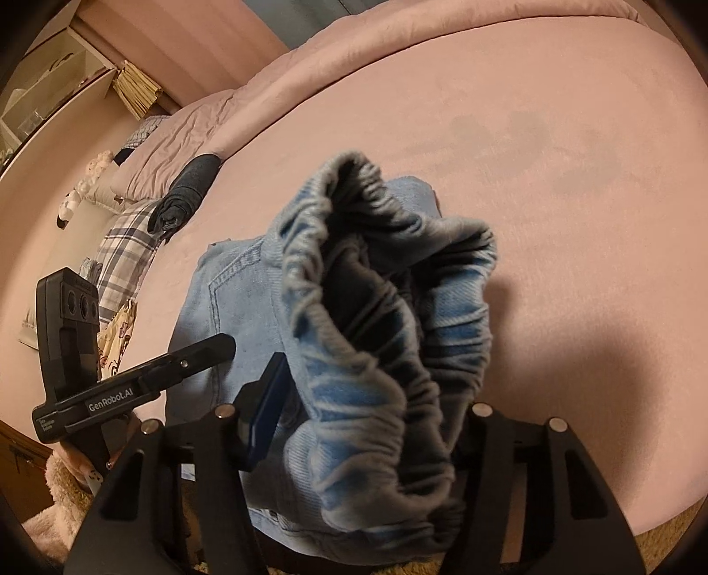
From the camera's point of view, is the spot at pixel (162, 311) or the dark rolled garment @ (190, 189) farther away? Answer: the dark rolled garment @ (190, 189)
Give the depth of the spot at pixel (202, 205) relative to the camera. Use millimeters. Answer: about 549 millimeters
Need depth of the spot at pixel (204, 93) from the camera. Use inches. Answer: about 44.6 inches
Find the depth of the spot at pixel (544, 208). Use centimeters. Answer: about 10.6 centimeters
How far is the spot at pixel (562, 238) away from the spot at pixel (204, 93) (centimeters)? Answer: about 185.0 centimeters
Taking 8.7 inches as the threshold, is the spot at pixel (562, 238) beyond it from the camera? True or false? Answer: false
